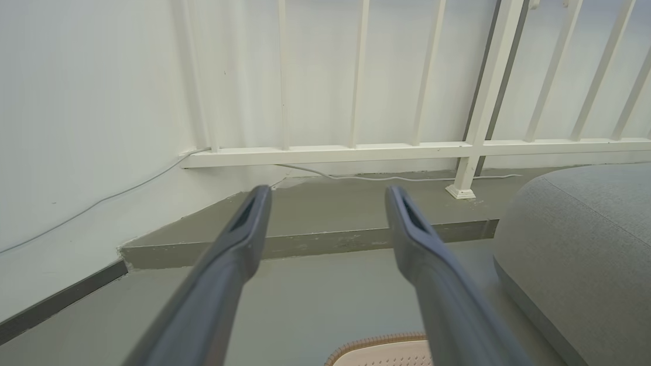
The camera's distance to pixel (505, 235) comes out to 62.9 cm.
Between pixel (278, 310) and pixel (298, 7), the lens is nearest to pixel (278, 310).
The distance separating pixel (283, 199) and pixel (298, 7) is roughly 58.0 cm.
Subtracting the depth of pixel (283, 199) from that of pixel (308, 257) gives -12.9 cm.
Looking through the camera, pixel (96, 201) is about 59.7 cm away.
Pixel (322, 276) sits 72.6 cm from the camera.
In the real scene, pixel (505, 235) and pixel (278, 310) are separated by 52.6 cm, point to point.
